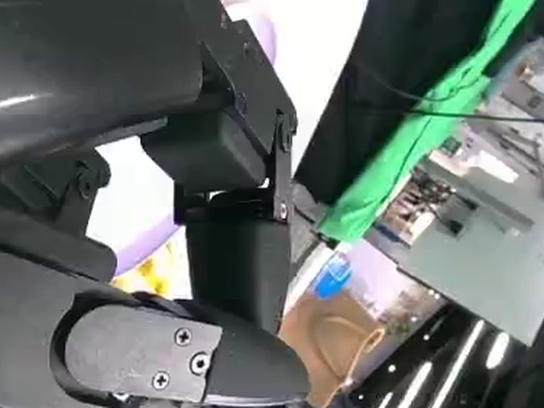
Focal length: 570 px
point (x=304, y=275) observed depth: 1267 mm
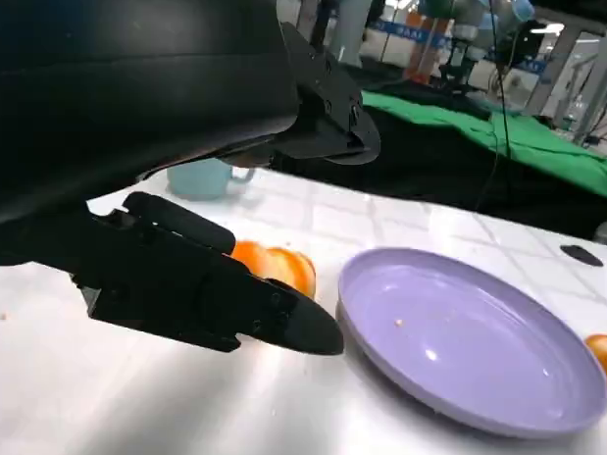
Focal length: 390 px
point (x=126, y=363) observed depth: 220 mm
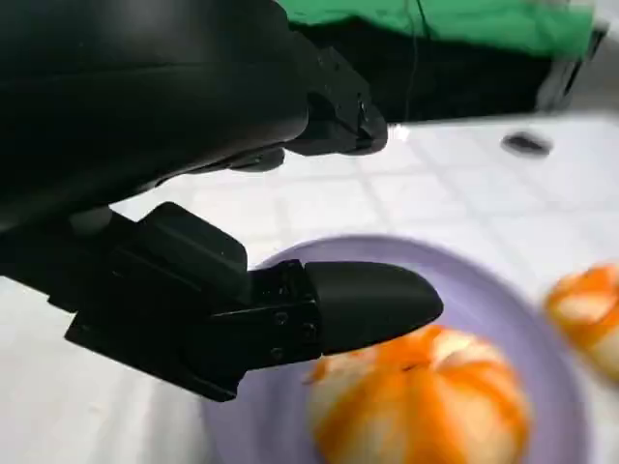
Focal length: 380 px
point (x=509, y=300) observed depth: 239 mm
